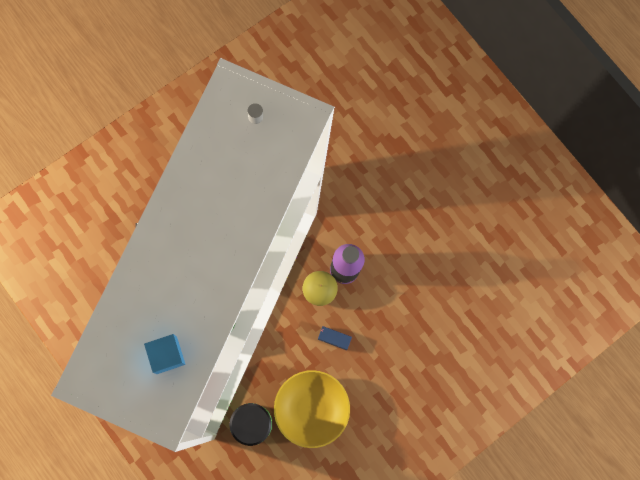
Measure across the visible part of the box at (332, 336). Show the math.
Physical size ≈ 6.1 cm
Edges: (320, 332), (349, 343)
Size in pixels = √((349 - 320)² + (343 - 332)²) = 31 px
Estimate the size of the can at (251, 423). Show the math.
Physical size ≈ 7.2 cm
Edges: (251, 403), (251, 445)
Size in pixels = 445 - 403 = 42 px
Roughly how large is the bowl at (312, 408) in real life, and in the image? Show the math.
Physical size ≈ 14.1 cm
Edges: (312, 370), (312, 447)
Size in pixels = 447 - 370 = 77 px
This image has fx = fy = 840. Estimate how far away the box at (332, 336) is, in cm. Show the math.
Depth = focal length · physical size / size in pixels = 840 · 6.1 / 31 = 165.3 cm
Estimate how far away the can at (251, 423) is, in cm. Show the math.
Depth = focal length · physical size / size in pixels = 840 · 7.2 / 42 = 144.0 cm
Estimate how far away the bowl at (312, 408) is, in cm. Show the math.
Depth = focal length · physical size / size in pixels = 840 · 14.1 / 77 = 153.8 cm
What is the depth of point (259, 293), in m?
1.335
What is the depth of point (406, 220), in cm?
167.9
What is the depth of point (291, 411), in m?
1.587
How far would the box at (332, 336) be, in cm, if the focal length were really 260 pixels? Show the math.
Depth = focal length · physical size / size in pixels = 260 · 6.1 / 31 = 51.2 cm
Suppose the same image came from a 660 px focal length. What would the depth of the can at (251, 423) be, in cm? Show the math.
Depth = focal length · physical size / size in pixels = 660 · 7.2 / 42 = 113.1 cm
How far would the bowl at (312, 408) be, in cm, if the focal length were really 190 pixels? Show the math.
Depth = focal length · physical size / size in pixels = 190 · 14.1 / 77 = 34.8 cm
